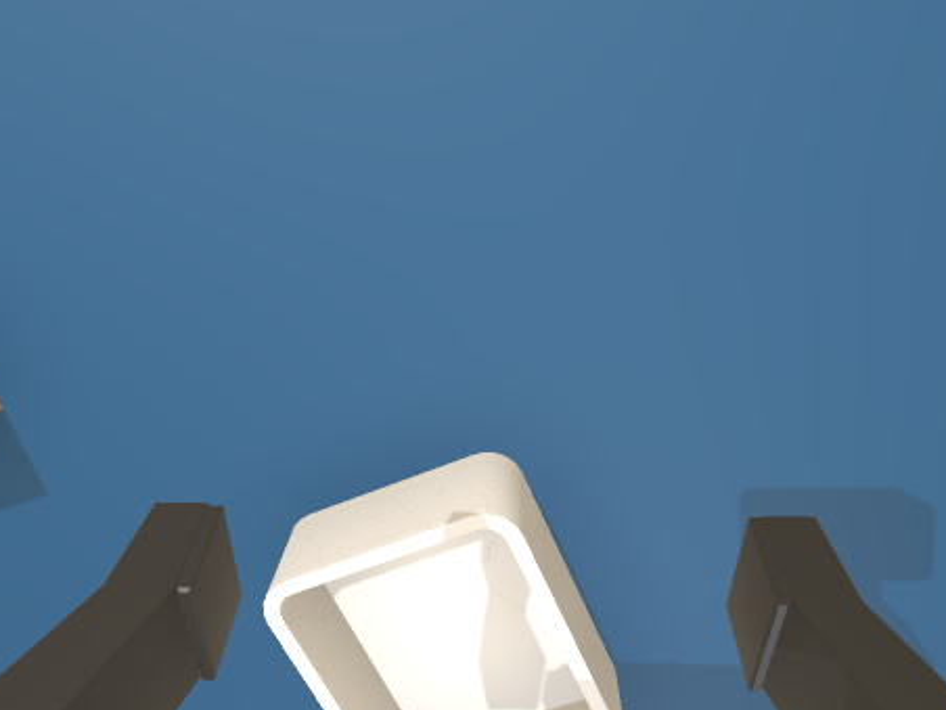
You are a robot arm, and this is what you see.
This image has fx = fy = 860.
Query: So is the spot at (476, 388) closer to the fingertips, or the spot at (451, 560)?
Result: Pretty sure it's the spot at (476, 388).
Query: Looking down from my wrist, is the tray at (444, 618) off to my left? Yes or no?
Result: Yes
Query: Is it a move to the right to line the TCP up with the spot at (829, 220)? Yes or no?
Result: Yes
